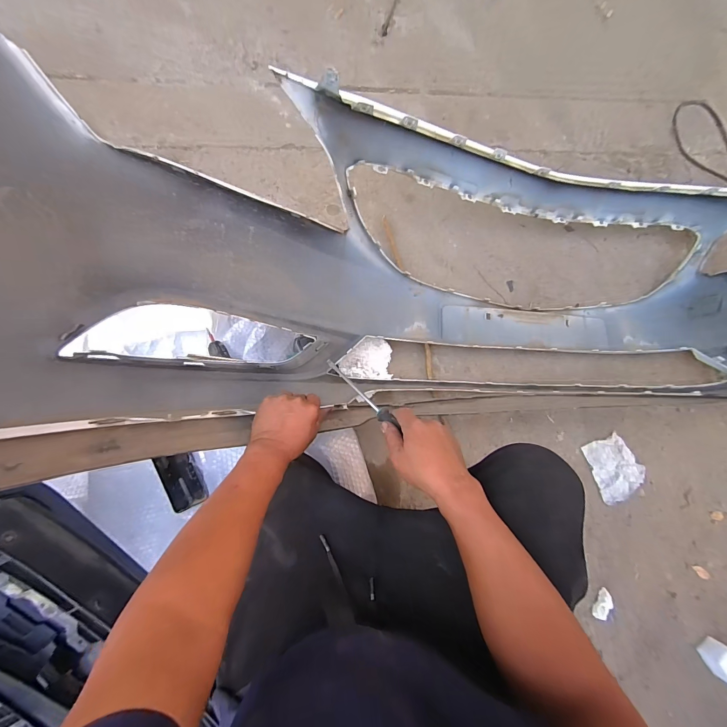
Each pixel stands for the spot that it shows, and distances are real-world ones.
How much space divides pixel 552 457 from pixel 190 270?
631mm

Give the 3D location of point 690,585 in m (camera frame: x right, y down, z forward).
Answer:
(0.802, 0.543, 0.841)

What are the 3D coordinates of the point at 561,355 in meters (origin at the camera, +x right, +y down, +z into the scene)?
(0.503, -0.021, 0.872)

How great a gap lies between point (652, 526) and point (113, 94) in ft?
5.471

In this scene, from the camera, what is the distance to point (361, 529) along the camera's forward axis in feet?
1.707

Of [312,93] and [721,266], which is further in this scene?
[721,266]

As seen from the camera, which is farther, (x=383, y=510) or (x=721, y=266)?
(x=721, y=266)

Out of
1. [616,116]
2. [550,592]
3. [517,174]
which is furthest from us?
[616,116]

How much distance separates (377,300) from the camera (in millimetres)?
765

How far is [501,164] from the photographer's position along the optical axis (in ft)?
2.453

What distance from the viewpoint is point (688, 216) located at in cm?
93.0

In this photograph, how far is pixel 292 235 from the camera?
25.91 inches

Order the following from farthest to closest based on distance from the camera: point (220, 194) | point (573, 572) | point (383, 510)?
point (220, 194), point (383, 510), point (573, 572)

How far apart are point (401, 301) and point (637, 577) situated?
873mm

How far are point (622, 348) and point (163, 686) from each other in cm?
107.1

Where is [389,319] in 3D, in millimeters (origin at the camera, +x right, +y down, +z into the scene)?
(60, -100, 785)

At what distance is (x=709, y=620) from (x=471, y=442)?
751mm

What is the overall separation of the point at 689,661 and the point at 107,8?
209.5cm

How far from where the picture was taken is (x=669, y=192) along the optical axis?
872mm

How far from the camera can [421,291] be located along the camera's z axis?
81.2 centimetres

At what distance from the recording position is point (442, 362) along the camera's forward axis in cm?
84.4

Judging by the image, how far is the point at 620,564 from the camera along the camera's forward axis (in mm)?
829

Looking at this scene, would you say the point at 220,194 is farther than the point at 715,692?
No
